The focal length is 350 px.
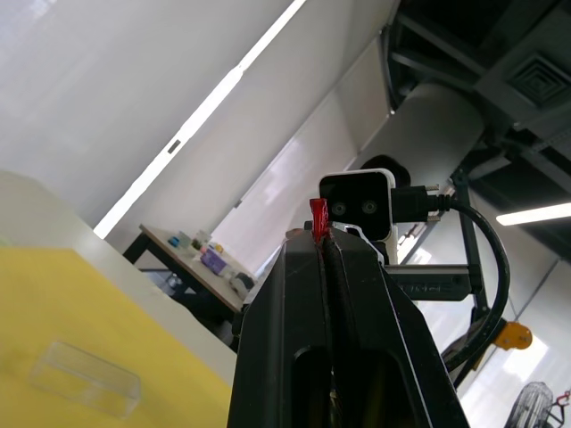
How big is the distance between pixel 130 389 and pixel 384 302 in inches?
14.78

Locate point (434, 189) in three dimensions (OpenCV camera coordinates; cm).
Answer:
(9.3, -1.5, 21.6)

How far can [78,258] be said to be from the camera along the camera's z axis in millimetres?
579

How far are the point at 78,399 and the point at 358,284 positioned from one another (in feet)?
1.096

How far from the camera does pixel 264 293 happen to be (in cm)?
7.1

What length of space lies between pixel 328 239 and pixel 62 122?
3.329ft

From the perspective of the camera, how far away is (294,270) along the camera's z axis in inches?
2.75

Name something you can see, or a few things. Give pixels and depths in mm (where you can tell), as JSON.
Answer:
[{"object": "red fuse", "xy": [318, 217], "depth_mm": 96}, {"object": "clear cover", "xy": [86, 377]}]

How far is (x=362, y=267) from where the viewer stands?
0.236 feet

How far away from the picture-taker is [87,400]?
11.98 inches

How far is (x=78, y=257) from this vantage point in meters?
0.579

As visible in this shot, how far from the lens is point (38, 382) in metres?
0.288

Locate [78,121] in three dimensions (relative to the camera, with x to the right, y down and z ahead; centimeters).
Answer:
(-54.8, -24.3, 92.9)

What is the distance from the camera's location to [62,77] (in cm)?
82.8
